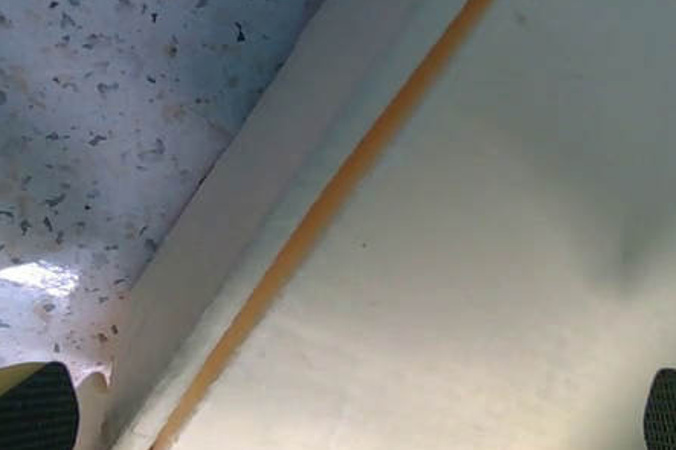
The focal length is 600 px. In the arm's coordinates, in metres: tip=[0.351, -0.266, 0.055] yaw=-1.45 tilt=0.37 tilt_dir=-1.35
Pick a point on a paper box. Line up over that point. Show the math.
Paper box: at (505, 225)
Where the gripper would land: (354, 387)
Gap right in the picture ≈ 0.025 m
Gap up in the picture ≈ 0.025 m
Picture right, in the arm's axes = (cos(yaw), sin(yaw)) = (cos(-1.45), sin(-1.45)) = (0.121, -0.993)
Picture up, in the arm's axes = (-sin(yaw), cos(yaw)) = (0.993, 0.121)
Move = gap right * picture right + gap up * picture up = 0.025 * (0.121, -0.993) + 0.025 * (0.993, 0.121) = (0.028, -0.022) m
Goal = tip + move = (0.351, -0.266) + (0.028, -0.022) = (0.379, -0.288) m
Length of the move = sqrt(0.028^2 + (-0.022)^2) = 0.036 m
Lined up to begin with (within 0.02 m)? 0.036 >= 0.02, so no
